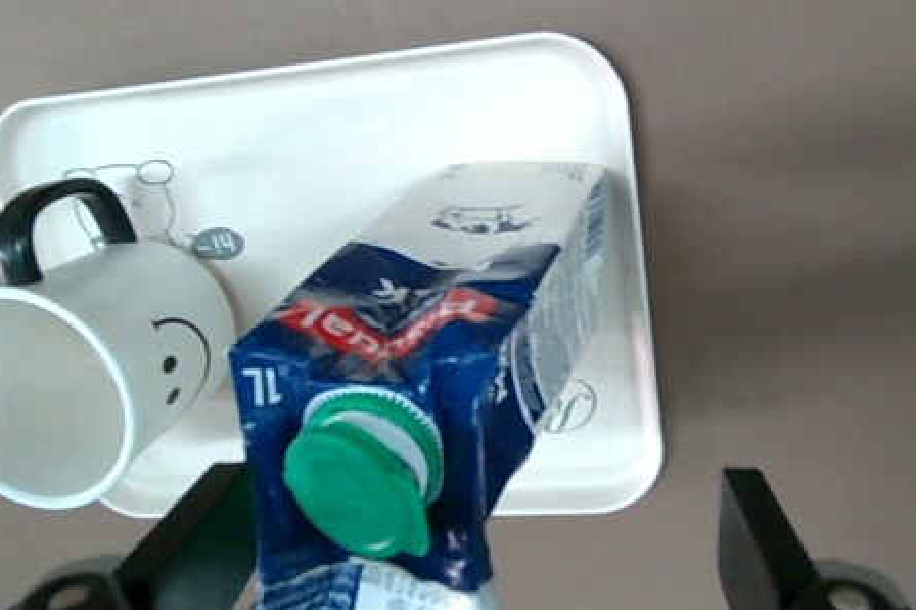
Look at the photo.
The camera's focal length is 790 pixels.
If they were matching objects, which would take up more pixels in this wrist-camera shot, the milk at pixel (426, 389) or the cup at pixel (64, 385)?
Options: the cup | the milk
the milk
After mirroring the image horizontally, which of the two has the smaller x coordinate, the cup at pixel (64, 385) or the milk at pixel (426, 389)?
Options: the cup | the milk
the milk
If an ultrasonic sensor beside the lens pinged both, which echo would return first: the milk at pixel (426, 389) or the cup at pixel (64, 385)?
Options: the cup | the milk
the milk
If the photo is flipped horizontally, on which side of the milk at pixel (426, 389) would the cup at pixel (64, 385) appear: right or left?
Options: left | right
right
